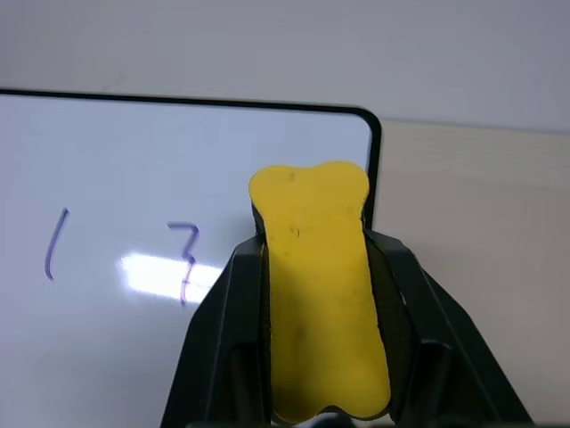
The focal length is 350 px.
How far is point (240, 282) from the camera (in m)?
0.078
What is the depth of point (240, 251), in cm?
9.1
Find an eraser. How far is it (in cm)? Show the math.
Location: (318, 286)
Endpoints: (306, 167), (332, 404)
Apparent size = √((332 − 306)² + (404 − 167)²) = 238 px
Physical size ≈ 6.4 cm
Depth = focal length × physical size ÷ apparent size = 350 × 6.4 ÷ 238 = 9.4 cm
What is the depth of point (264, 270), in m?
0.087
